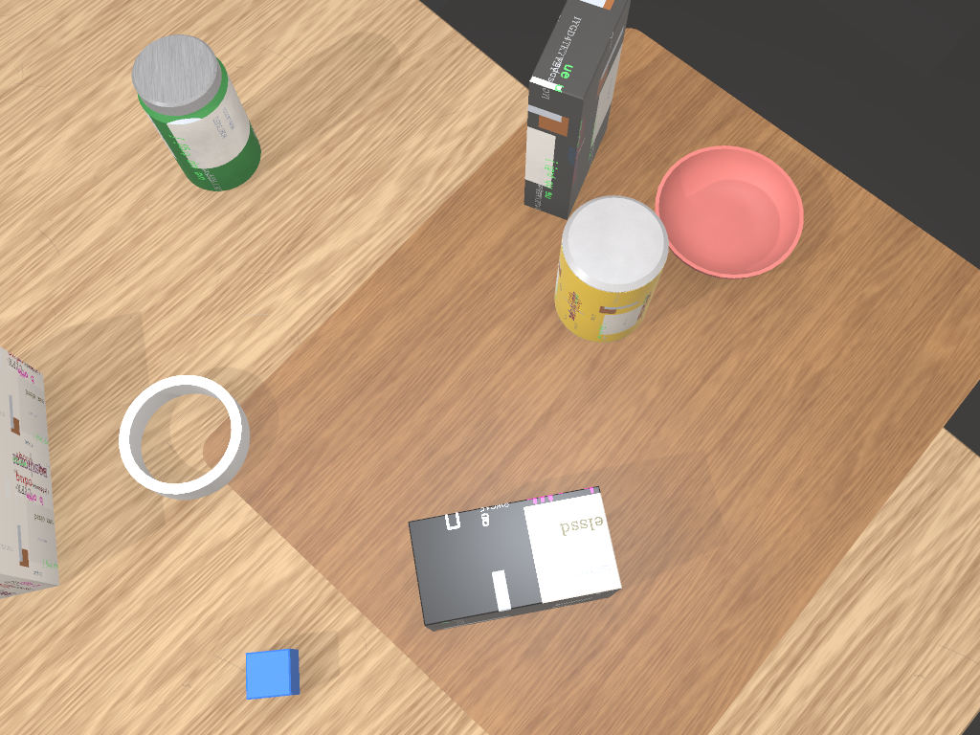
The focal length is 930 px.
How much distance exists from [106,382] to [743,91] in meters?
1.210

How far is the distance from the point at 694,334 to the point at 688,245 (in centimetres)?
7.5

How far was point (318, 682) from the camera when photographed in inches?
25.95

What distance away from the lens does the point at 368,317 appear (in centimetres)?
74.5

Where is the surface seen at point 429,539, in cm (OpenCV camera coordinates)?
(-4.0, 11.2, 60.9)

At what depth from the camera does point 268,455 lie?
711mm

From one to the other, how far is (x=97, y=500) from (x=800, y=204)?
0.589 metres

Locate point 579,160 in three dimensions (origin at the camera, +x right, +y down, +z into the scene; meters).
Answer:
(0.067, -0.156, 0.701)

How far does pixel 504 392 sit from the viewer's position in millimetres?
724

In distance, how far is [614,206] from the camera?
0.651 metres

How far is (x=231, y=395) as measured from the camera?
706 mm

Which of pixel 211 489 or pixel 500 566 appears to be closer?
pixel 500 566

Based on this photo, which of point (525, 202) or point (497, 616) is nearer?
point (497, 616)

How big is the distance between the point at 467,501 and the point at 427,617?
0.122 meters

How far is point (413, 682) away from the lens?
2.160 ft

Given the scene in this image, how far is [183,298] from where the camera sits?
75.3 cm

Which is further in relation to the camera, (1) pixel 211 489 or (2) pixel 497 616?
(1) pixel 211 489
